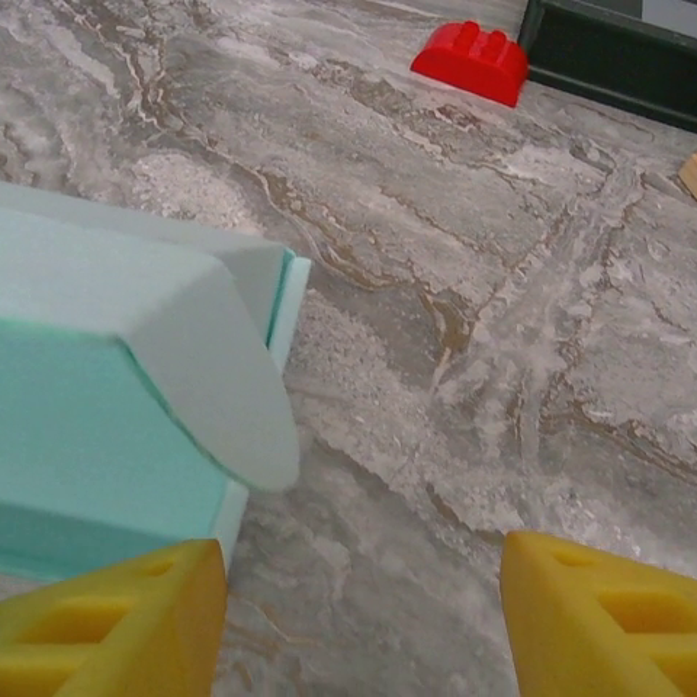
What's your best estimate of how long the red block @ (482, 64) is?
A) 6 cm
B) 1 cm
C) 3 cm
A)
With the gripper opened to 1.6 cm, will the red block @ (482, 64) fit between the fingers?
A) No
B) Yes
A)
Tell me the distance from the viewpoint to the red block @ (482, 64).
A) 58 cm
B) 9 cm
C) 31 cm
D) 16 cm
C)
